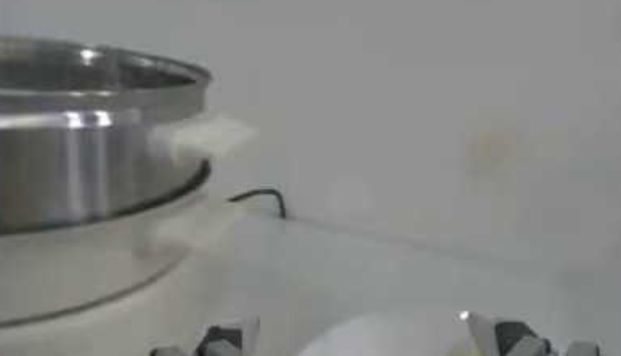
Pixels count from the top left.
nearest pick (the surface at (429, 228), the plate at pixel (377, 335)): The plate at pixel (377, 335).
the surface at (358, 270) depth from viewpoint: 0.607 m.
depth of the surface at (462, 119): 0.625 m.
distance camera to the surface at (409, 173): 0.656 m.
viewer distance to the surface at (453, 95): 0.624 m.
